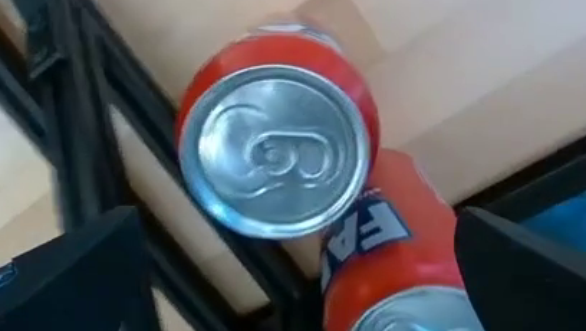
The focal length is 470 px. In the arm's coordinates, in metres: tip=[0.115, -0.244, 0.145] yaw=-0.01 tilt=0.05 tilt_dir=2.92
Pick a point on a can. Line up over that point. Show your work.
Can: pixel (279, 118)
Where the gripper would land: (279, 178)
Offset right in the image ~ 0.000 m
Offset up in the image ~ 0.018 m
Image right, in the arm's axes = (cos(yaw), sin(yaw)) = (cos(-0.01), sin(-0.01)) = (1.000, -0.010)
Image up, in the arm's axes = (-sin(yaw), cos(yaw)) = (0.010, 1.000)
Move = offset right * image right + offset up * image up = 0.000 * (1.000, -0.010) + 0.018 * (0.010, 1.000) = (0.000, 0.018) m
New position = tip + move = (0.115, -0.244) + (0.000, 0.018) = (0.115, -0.226) m
Length of the move = sqrt(0.000**2 + 0.018**2) = 0.018 m
Lined up already (within 0.02 m)? 0.018 < 0.02, so yes
